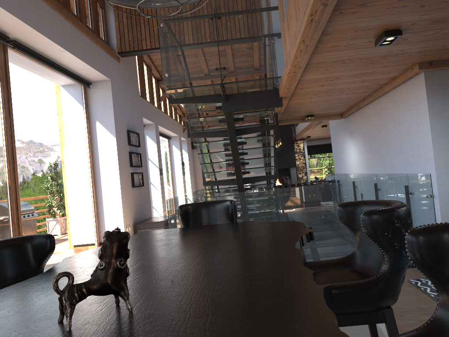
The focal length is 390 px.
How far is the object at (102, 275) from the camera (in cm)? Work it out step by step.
Opposite edges: (127, 232), (67, 330)
True size ~ 33.4 cm
Size in the image = sqrt((127 - 67)**2 + (330 - 232)**2) = 115 px
Distance from the camera = focal length * true size / size in the image = 390 * 33.4 / 115 = 113.3 cm
